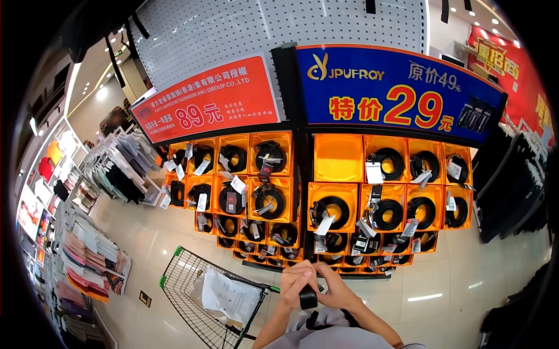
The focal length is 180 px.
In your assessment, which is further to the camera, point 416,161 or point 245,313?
point 245,313

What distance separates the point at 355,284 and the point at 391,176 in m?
1.276

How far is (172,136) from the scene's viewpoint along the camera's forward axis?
0.576m

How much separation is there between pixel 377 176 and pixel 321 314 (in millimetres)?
503

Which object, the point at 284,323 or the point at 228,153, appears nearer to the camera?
the point at 284,323

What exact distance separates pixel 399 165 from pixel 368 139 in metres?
0.129

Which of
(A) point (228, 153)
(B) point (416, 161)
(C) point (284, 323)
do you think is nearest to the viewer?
(C) point (284, 323)

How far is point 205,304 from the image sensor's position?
0.946m

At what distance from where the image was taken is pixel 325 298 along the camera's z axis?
1.087 ft

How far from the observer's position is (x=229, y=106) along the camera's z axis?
0.452 meters

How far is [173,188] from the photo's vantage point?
0.699 metres

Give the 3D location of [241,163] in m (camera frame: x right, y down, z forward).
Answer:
(-0.162, -0.078, 0.610)

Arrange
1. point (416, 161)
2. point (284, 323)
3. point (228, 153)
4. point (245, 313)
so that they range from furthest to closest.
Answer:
1. point (245, 313)
2. point (228, 153)
3. point (416, 161)
4. point (284, 323)

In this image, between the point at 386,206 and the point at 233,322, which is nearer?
the point at 386,206

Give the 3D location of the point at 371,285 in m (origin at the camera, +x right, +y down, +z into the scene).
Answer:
(0.765, 0.909, 1.313)

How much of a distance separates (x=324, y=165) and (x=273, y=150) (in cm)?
17.4

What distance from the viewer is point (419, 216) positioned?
0.472 meters

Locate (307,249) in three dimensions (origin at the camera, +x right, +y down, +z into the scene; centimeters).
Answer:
(14.0, 46.7, 124.4)

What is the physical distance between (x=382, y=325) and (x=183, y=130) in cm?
87.4

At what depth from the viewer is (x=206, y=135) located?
58.5 cm

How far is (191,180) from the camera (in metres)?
0.683

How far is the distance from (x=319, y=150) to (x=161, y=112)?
1.909 ft

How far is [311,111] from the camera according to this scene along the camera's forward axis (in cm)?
41.4
